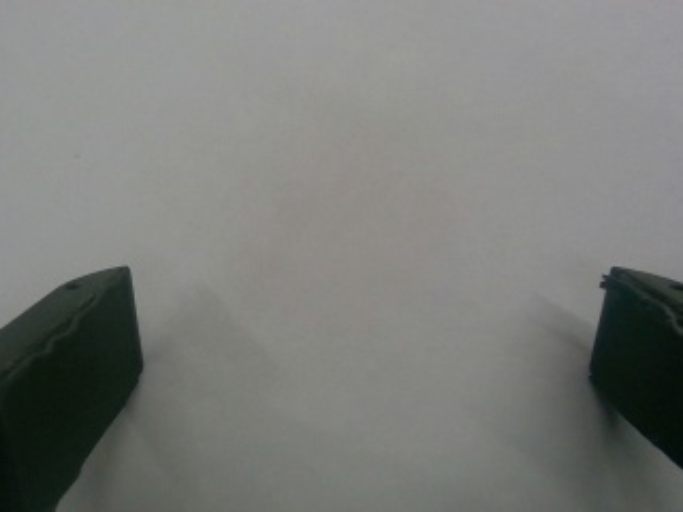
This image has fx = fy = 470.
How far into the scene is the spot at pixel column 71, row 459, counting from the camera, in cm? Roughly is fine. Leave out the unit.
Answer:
6
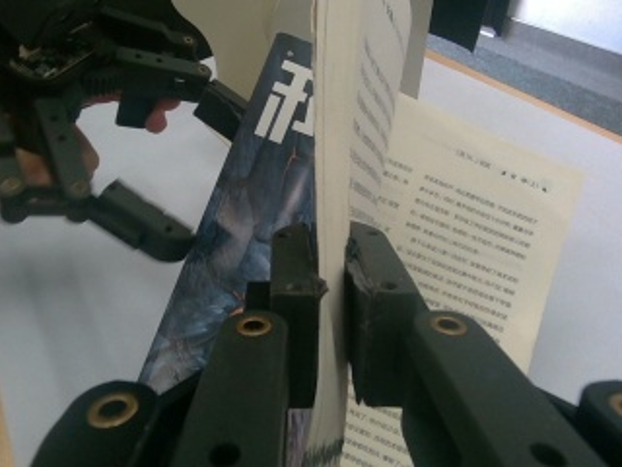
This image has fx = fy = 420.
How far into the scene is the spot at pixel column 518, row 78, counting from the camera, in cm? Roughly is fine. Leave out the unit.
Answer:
164
